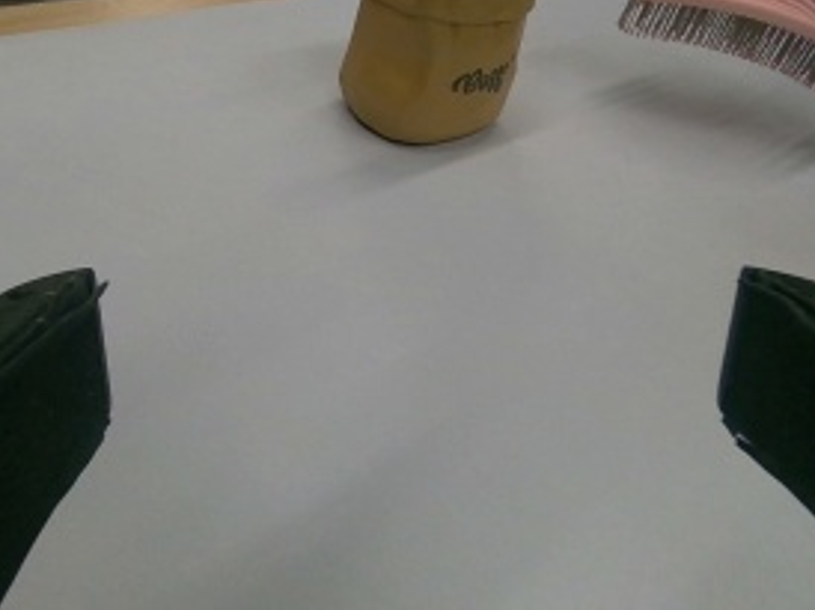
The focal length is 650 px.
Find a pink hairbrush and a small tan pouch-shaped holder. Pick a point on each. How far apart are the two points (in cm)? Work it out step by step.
Pink hairbrush: pixel (709, 1), depth ≈ 32.9 cm
Small tan pouch-shaped holder: pixel (435, 40), depth ≈ 27.3 cm
Offset across the image ≈ 15.4 cm
Depth offset = 32.9 - 27.3 = 5.6 cm
Straight-line distance = √(offset across the image² + depth offset²) = √(15.4² + 5.6²) = 16.4 cm
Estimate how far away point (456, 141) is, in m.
0.316
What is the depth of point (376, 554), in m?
0.155
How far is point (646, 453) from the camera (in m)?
0.188
